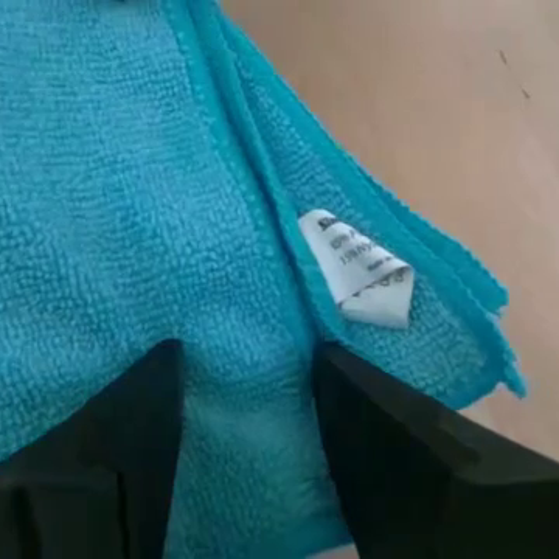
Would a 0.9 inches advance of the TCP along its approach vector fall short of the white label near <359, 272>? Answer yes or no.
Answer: No
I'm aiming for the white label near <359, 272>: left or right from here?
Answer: Right
